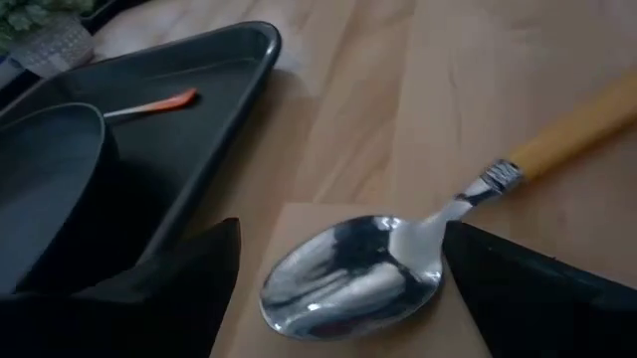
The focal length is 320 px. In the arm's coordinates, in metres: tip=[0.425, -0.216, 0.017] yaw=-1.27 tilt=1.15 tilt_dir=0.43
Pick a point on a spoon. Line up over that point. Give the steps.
Spoon: pixel (359, 273)
Spot straight below the gripper: (358, 257)
Offset right in the picture ≈ -0.001 m
Offset up in the picture ≈ -0.006 m
Picture right, in the arm's axes = (cos(yaw), sin(yaw)) = (cos(-1.27), sin(-1.27)) = (0.296, -0.955)
Picture up, in the arm's axes = (-sin(yaw), cos(yaw)) = (0.955, 0.296)
Move = offset right × picture right + offset up × picture up = -0.001 × (0.296, -0.955) + (-0.006) × (0.955, 0.296) = (-0.006, -0.001) m
Goal = tip + move = (0.425, -0.216) + (-0.006, -0.001) = (0.419, -0.217) m
Distance to move = √((-0.006)² + (-0.001)²) = 0.006 m
Lined up already (within 0.02 m)? 0.006 < 0.02, so yes
